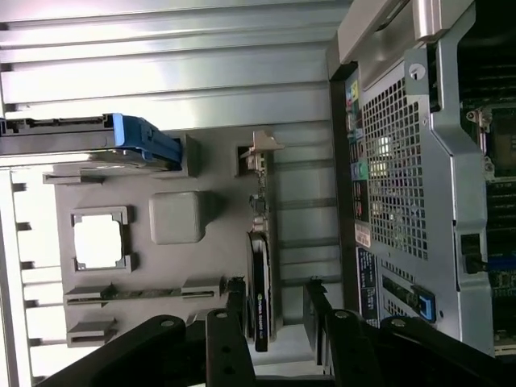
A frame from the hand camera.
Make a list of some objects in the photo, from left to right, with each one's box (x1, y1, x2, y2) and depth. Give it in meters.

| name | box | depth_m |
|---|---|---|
| gray component tray | [56, 127, 258, 335] | 0.319 |
| gray square block | [149, 191, 208, 245] | 0.177 |

